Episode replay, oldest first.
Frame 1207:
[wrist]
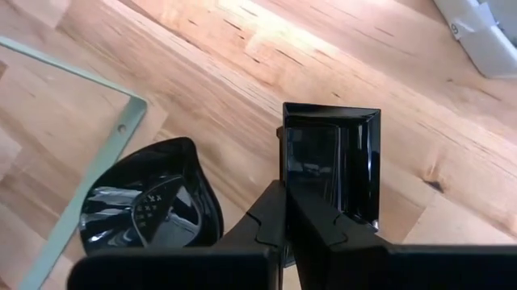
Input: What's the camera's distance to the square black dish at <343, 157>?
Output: 119 mm.
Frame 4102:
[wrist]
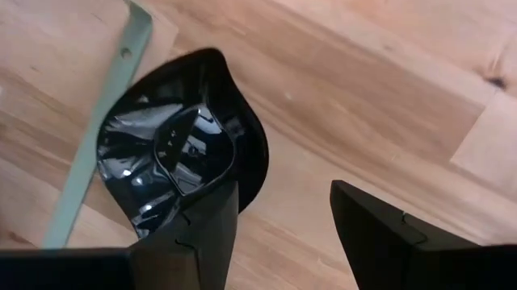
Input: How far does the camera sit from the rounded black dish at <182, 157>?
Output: 151 mm, roughly.
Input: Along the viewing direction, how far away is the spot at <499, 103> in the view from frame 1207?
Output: Somewhere near 151 mm.
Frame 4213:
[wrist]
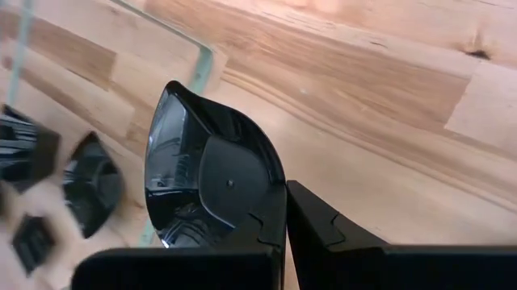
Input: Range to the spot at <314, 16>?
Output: Roughly 194 mm.
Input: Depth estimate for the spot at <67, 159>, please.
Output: The spot at <67, 159> sits about 322 mm away.
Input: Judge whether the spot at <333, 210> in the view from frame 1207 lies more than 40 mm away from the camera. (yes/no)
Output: Yes
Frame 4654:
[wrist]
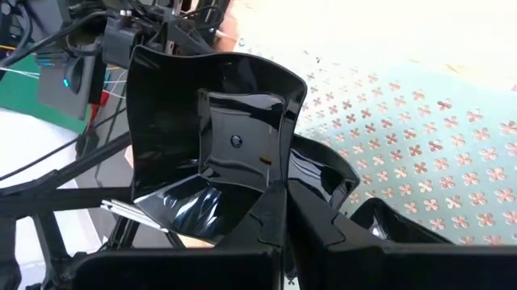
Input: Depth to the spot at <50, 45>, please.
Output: 307 mm or so.
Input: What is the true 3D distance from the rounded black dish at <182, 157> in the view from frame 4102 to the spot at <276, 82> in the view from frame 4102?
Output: About 69 mm apart.
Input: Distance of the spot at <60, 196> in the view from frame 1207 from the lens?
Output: Roughly 187 mm.
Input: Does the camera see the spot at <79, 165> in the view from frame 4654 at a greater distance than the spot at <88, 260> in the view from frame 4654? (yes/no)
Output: Yes
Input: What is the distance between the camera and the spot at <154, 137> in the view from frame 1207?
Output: About 181 mm.
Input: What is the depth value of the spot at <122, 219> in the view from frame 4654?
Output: About 683 mm.
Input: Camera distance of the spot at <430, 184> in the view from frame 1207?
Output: It's about 153 mm away.
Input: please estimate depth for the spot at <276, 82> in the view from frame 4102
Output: Depth: 148 mm.
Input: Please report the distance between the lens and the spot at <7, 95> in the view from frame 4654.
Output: Roughly 2281 mm from the viewpoint.
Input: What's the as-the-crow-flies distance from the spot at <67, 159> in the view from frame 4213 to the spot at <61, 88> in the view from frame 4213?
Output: It comes to 90 mm.
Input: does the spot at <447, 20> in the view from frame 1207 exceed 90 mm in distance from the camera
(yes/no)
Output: Yes
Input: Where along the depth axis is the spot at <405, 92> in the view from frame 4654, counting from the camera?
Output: It's 166 mm away.
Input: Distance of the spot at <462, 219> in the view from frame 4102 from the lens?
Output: About 148 mm.
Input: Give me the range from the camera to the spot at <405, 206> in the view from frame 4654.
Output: 163 mm, roughly.
